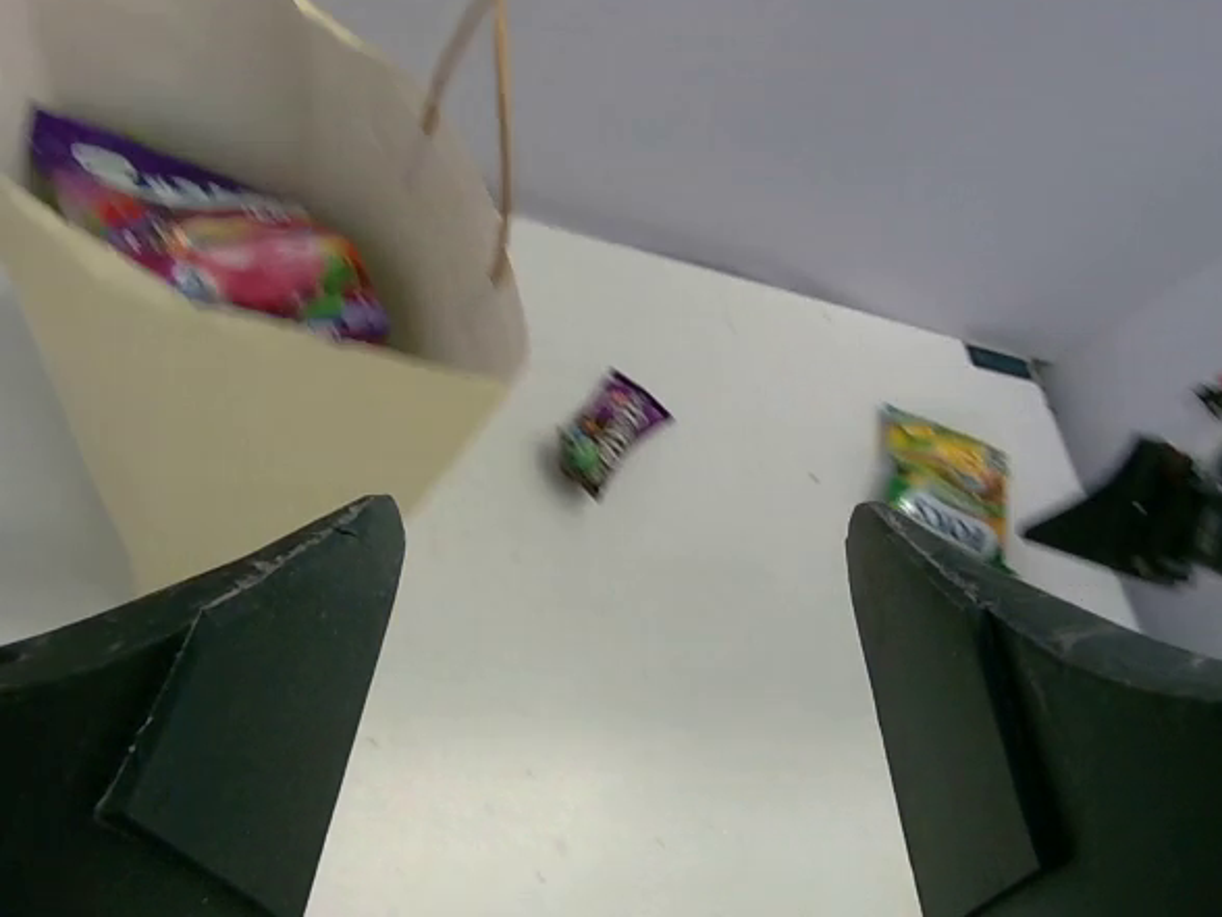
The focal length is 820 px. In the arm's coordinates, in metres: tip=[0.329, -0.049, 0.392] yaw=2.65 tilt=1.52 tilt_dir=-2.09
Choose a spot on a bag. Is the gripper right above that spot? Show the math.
Bag: pixel (229, 427)
Spot straight below the gripper: (304, 835)
Error right in the picture ~ -0.081 m
Error up in the picture ~ 0.097 m
Picture right, in the arm's axes = (cos(yaw), sin(yaw)) = (cos(2.65), sin(2.65)) = (-0.882, 0.472)
Picture up, in the arm's axes = (-sin(yaw), cos(yaw)) = (-0.472, -0.882)
Move = error right * picture right + error up * picture up = -0.081 * (-0.882, 0.472) + 0.097 * (-0.472, -0.882) = (0.026, -0.124) m
Goal = tip + move = (0.329, -0.049) + (0.026, -0.124) = (0.355, -0.173) m
Length of the move = sqrt(0.026**2 + (-0.124)**2) = 0.127 m
Lined up (within 0.02 m)? 0.127 >= 0.02, so no
